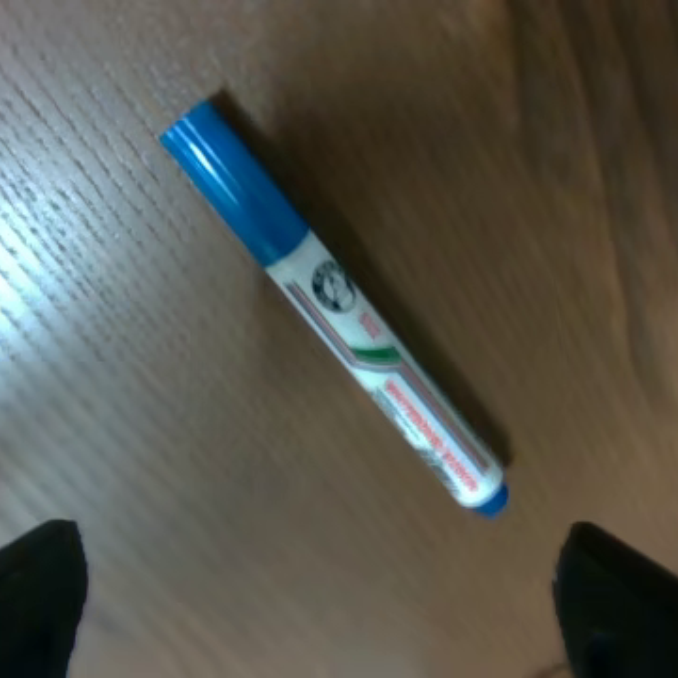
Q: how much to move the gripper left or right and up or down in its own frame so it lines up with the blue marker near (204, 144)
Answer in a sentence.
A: It's 24 mm left and 52 mm up in the gripper's frame.
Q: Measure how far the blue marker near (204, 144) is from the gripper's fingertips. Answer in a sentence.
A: The blue marker near (204, 144) is located 89 mm from the end effector's fingertips.
